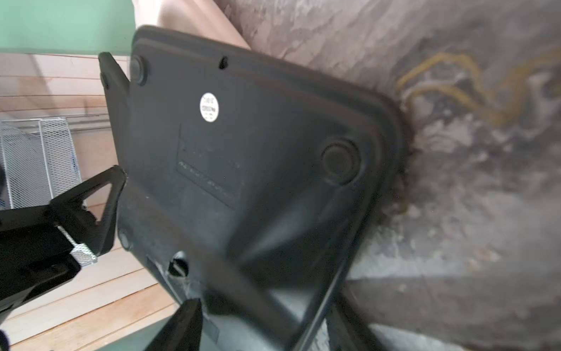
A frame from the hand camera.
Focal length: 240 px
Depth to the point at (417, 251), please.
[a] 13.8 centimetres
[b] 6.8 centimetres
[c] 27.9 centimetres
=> [b] 6.8 centimetres
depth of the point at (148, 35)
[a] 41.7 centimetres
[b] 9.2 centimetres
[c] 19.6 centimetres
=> [b] 9.2 centimetres
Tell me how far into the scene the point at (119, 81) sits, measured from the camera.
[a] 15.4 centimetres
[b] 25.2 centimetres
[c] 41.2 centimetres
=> [a] 15.4 centimetres
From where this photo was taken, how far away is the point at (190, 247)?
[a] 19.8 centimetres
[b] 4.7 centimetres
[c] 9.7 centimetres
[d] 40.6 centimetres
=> [c] 9.7 centimetres
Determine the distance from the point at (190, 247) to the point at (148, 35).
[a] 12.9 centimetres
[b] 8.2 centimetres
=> [b] 8.2 centimetres
